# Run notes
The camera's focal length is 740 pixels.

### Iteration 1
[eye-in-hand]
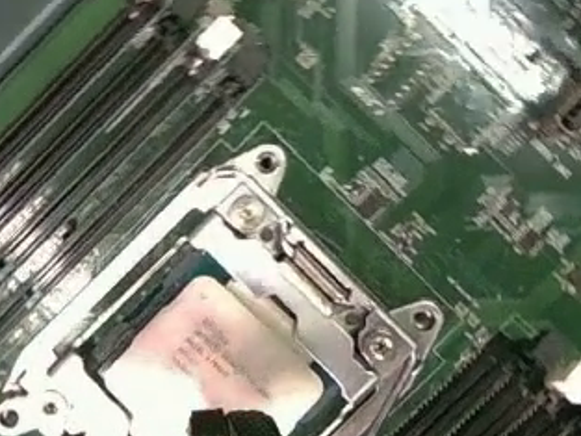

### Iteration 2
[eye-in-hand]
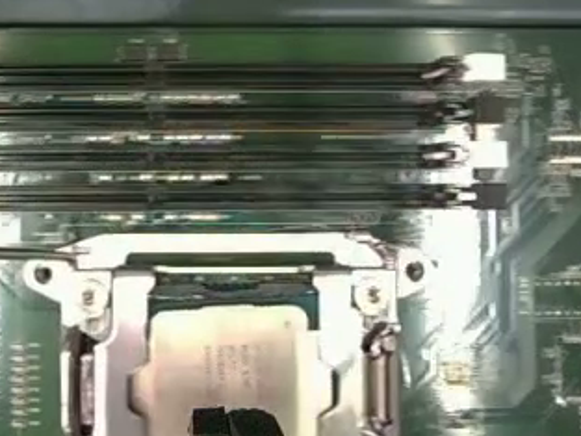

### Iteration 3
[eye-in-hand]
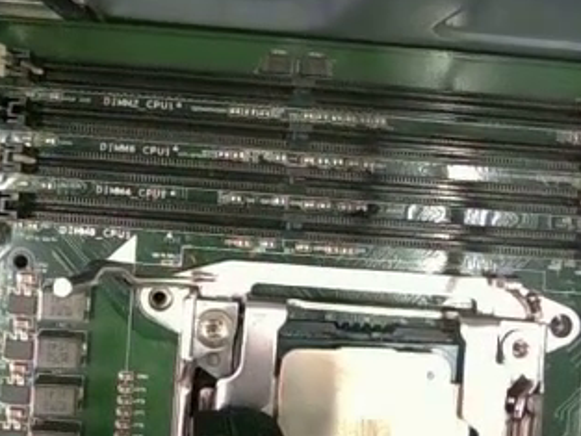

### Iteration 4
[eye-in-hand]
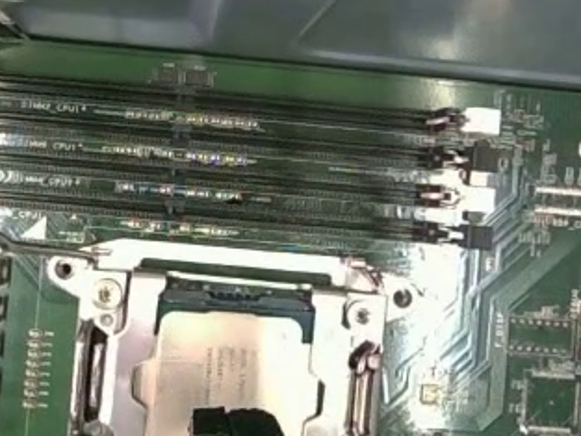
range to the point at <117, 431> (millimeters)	195
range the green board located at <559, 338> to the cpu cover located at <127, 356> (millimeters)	122
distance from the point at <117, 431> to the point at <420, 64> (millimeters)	128
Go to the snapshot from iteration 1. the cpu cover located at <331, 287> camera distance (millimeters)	186
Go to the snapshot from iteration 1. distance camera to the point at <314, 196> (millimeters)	189
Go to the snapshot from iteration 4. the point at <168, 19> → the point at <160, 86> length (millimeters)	24
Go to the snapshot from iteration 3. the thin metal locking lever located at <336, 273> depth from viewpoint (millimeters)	174
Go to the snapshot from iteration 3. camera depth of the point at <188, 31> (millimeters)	167
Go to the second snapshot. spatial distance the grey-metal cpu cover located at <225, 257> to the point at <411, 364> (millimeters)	55
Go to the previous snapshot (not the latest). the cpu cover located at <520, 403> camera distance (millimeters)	178
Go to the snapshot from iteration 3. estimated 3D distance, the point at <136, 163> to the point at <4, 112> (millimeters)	32
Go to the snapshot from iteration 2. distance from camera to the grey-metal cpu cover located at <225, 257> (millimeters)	186
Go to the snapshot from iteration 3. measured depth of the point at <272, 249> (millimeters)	172
